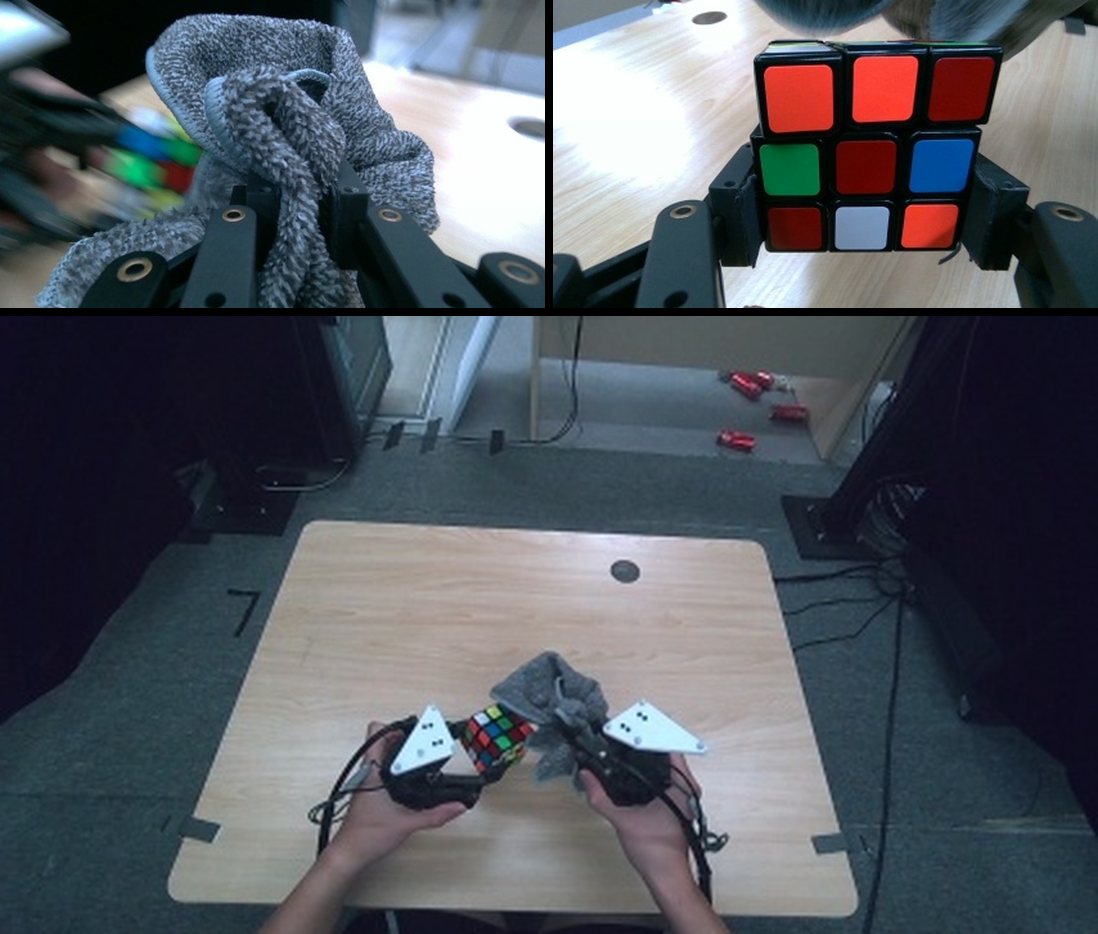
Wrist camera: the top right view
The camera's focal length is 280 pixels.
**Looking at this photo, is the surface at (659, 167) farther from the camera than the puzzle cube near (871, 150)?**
Yep

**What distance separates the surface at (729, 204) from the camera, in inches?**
2.8 inches

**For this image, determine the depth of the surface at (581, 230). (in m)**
0.175 metres

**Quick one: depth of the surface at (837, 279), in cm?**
15.3 centimetres

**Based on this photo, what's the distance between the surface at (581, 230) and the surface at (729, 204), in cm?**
17.0 centimetres

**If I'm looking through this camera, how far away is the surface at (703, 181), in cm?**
19.9 centimetres

